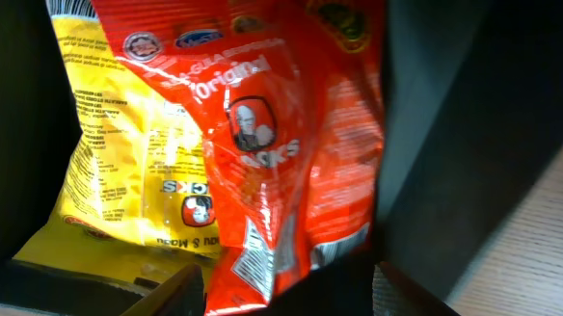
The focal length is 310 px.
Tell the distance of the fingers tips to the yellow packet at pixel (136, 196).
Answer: approximately 3.4 inches
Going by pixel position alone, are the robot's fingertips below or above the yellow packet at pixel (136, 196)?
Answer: below
